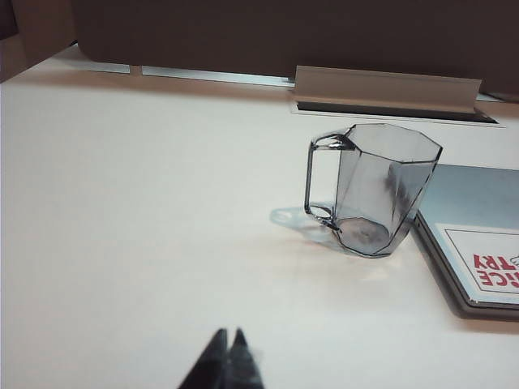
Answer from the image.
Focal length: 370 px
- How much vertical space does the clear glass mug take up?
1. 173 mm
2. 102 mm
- 2. 102 mm
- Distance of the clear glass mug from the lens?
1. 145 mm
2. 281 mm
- 2. 281 mm
